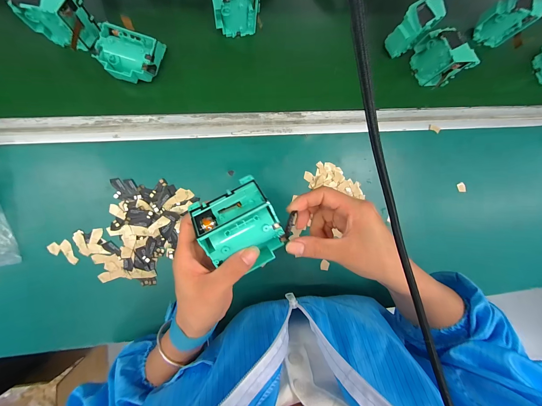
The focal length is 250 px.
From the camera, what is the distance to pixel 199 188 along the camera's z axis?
0.385 metres

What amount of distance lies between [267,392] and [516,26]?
0.663m

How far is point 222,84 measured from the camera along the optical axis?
0.476 meters

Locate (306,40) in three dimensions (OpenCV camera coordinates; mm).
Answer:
(66, -303, 459)

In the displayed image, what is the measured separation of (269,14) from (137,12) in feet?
0.722

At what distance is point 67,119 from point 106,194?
0.418 feet

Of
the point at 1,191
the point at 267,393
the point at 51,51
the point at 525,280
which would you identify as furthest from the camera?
the point at 525,280

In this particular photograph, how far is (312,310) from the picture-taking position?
28.9cm

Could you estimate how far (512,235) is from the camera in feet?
3.087

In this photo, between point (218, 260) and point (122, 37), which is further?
point (122, 37)

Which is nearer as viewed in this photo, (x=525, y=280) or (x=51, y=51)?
(x=51, y=51)

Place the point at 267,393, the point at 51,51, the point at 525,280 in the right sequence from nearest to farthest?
the point at 267,393 → the point at 51,51 → the point at 525,280

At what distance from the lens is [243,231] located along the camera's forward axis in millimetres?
231

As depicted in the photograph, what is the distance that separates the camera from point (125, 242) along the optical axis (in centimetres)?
36.7

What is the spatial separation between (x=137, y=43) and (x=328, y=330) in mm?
458

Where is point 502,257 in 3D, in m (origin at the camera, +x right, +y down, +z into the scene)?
(0.946, 0.224, 1.008)

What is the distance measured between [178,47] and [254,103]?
0.538 feet

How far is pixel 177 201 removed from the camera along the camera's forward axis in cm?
37.8

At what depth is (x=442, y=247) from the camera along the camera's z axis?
1.155 meters

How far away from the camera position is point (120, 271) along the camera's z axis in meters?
0.366

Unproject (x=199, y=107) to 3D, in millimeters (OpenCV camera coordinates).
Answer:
(-140, -187, 481)

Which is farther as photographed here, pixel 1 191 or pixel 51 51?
pixel 51 51

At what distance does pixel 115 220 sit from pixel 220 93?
0.299 metres
